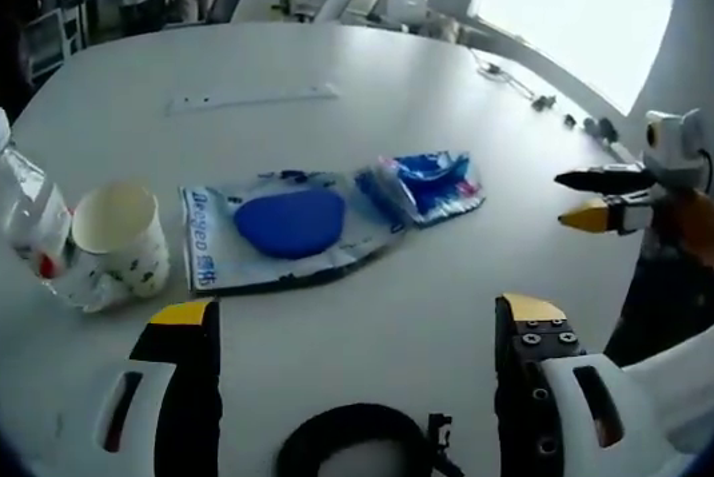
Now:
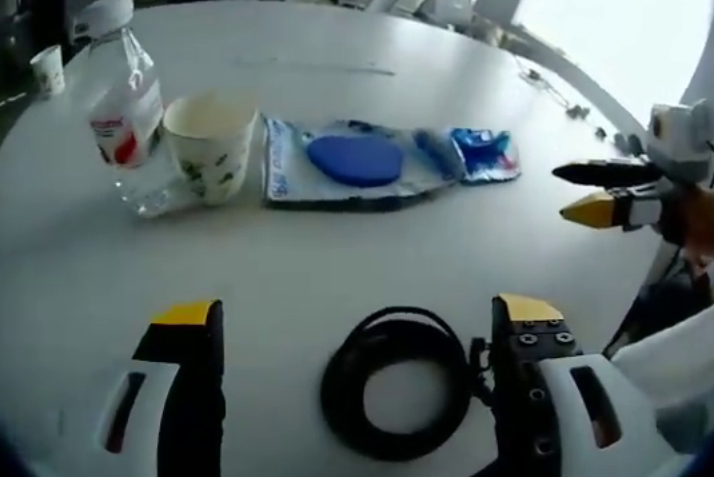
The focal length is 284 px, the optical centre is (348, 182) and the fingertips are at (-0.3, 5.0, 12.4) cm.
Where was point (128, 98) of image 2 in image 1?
[28, 223]
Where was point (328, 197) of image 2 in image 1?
[258, 279]
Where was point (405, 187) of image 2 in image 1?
[345, 252]
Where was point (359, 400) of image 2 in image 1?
out of view
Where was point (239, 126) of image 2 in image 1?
[140, 230]
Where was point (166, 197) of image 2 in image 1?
[104, 289]
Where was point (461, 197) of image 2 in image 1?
[415, 244]
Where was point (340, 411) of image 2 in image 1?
out of view
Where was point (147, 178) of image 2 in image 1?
[76, 282]
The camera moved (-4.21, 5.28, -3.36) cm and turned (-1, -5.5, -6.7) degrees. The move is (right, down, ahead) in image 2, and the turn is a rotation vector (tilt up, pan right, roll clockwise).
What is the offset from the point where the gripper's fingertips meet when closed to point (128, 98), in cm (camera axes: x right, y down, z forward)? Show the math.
In image 1: (28, 223)
Lens distortion: too large to triangulate
Depth ~ 13.0 cm
Right of the camera ~ -13.6 cm
Down from the camera ~ -5.2 cm
From the fingertips = (right, down, depth) - fingertips = (-13.6, -5.2, 13.0) - (-0.3, 5.0, 12.4) = (-13.3, -10.2, 0.6) cm
Would the fingertips close on that exact spot? no
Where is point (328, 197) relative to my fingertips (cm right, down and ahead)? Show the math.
In image 1: (258, 279)
Lens distortion: too large to triangulate
Depth ~ 25.4 cm
Right of the camera = (x - centre x) * depth / focal length = (328 - 348) * 25.4 / 284 = -1.8 cm
Down from the camera = (y - centre y) * depth / focal length = (197 - 182) * 25.4 / 284 = 1.3 cm
From the fingertips = (right, down, depth) - fingertips = (-1.8, 1.3, 25.4) - (-0.3, 5.0, 12.4) = (-1.5, -3.7, 13.0) cm
Would the fingertips close on that exact spot? no
